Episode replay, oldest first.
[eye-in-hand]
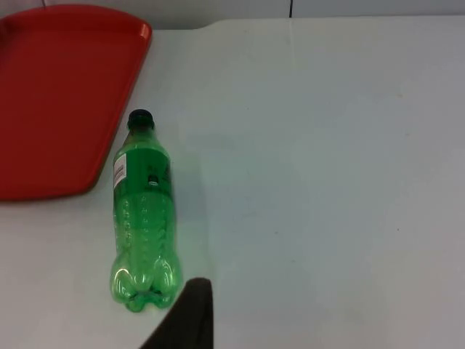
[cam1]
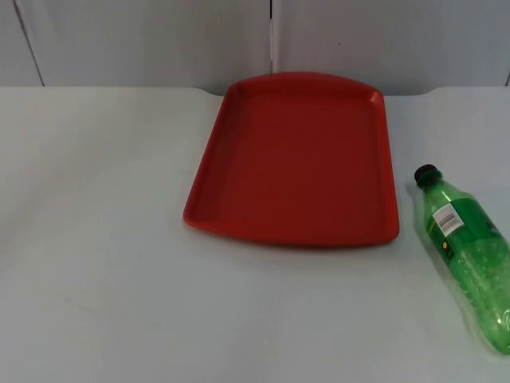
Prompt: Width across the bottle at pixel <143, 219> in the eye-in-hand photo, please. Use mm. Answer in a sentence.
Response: I'd put it at 58 mm.

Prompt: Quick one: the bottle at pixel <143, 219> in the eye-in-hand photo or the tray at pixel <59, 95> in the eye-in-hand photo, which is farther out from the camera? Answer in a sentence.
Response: The tray is more distant.

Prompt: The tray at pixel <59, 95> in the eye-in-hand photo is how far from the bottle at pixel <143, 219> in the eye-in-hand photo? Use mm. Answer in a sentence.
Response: They're about 291 mm apart.

